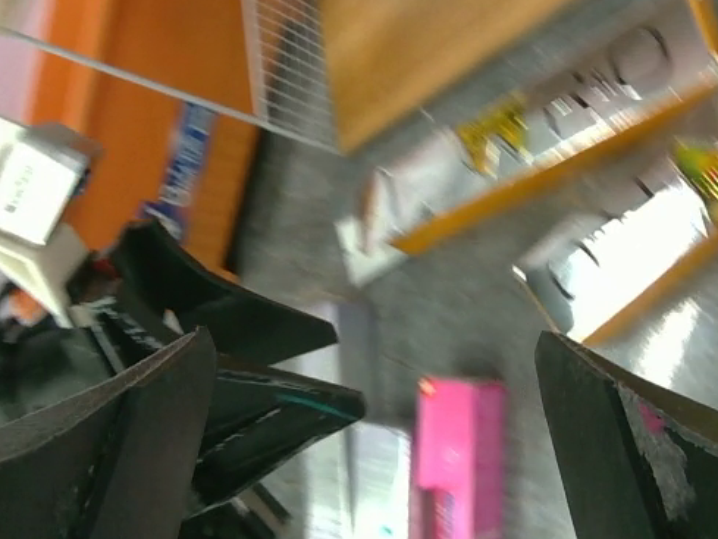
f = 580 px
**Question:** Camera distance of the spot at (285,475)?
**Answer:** 18.6 in.

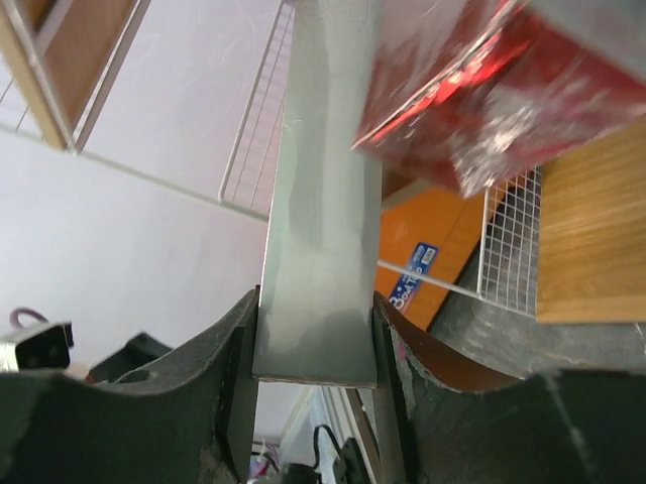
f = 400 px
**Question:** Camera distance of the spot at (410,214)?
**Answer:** 16.3 in.

